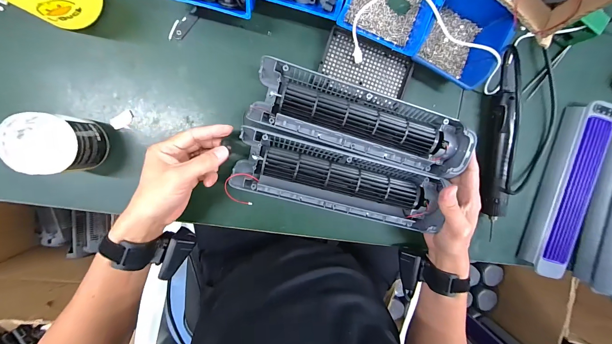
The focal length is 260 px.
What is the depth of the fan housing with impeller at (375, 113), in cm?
36.8
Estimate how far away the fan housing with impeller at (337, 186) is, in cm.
37.5
